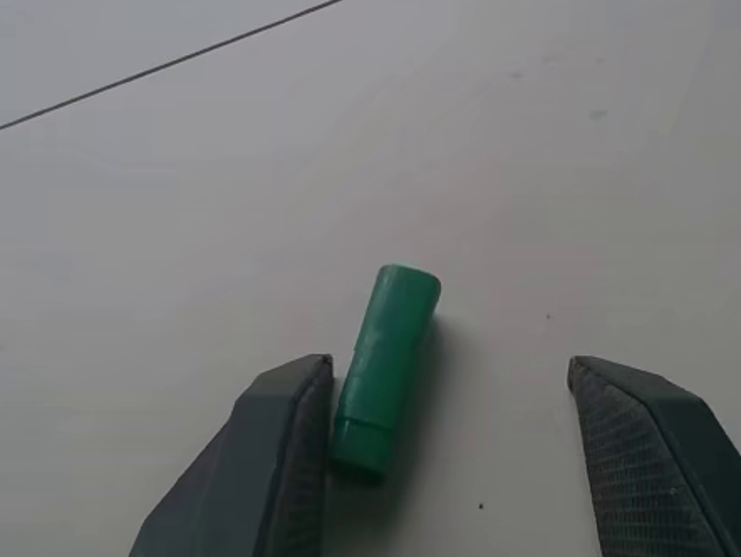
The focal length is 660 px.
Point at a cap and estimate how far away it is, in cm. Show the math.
Pixel: (384, 368)
Edges: (351, 475), (412, 267)
Span in pixels = √((412 - 351)² + (475 - 267)²) = 217 px
Actual span ≈ 3.3 cm
Distance from the camera = focal length · actual span / span in pixels = 660 · 3.3 / 217 = 10.0 cm
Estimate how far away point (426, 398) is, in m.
0.10
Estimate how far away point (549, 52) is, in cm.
14.5
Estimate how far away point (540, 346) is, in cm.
10.8
